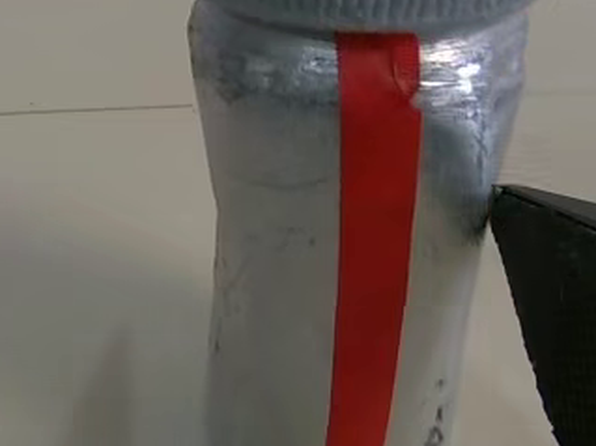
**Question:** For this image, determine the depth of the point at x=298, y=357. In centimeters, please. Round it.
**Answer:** Approximately 11 centimeters.

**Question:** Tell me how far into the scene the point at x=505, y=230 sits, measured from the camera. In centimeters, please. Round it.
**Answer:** I'd say 10 centimeters.

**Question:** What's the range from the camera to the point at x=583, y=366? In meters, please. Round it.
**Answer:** Roughly 0.08 meters.

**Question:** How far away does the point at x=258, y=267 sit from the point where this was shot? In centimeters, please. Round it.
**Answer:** I'd say 10 centimeters.

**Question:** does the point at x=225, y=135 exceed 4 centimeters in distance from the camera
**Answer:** Yes

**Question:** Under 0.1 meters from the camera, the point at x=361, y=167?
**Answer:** Yes

